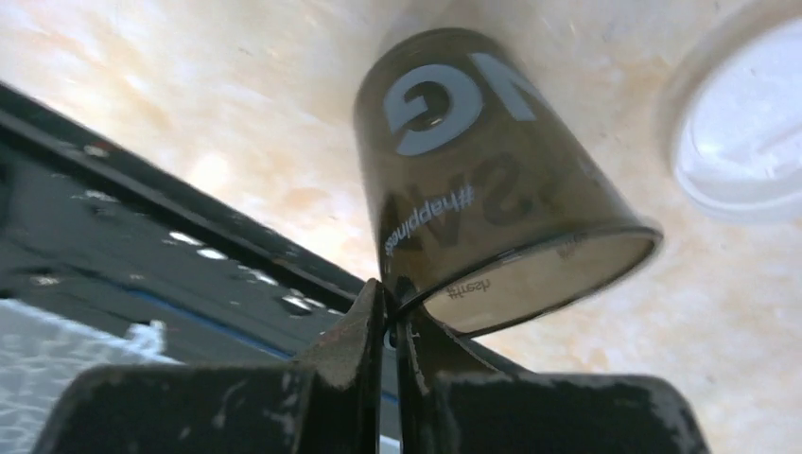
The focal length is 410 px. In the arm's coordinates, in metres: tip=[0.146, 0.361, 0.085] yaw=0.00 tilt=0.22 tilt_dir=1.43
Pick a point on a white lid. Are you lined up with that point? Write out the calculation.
White lid: at (739, 141)
Where the gripper would land: (388, 182)
Offset right in the image ≈ 0.169 m
Offset up in the image ≈ 0.024 m
Image right, in the arm's axes = (cos(yaw), sin(yaw)) = (cos(0.00), sin(0.00)) = (1.000, 0.000)
Image up, in the arm's axes = (-sin(yaw), cos(yaw)) = (0.000, 1.000)
Move = offset right · image right + offset up · image up = 0.169 · (1.000, 0.000) + 0.024 · (0.000, 1.000) = (0.169, 0.024) m
Target = tip + move = (0.146, 0.361) + (0.169, 0.024) = (0.315, 0.385) m
Length of the move = √(0.169² + 0.024²) = 0.171 m
Lined up (within 0.02 m)? 0.171 ≥ 0.02, so no
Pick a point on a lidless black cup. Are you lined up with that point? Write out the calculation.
Lidless black cup: at (511, 232)
Where the gripper would land: (388, 182)
Offset right in the image ≈ 0.028 m
Offset up in the image ≈ 0.047 m, ignoring height (the point only appears below the landing spot because of the viewpoint)
Image right, in the arm's axes = (cos(yaw), sin(yaw)) = (cos(0.00), sin(0.00)) = (1.000, 0.000)
Image up, in the arm's axes = (-sin(yaw), cos(yaw)) = (0.000, 1.000)
Move = offset right · image right + offset up · image up = 0.028 · (1.000, 0.000) + 0.047 · (0.000, 1.000) = (0.028, 0.047) m
Target = tip + move = (0.146, 0.361) + (0.028, 0.047) = (0.174, 0.408) m
Length of the move = √(0.028² + 0.047²) = 0.055 m
Lined up (within 0.02 m)? 0.055 ≥ 0.02, so no
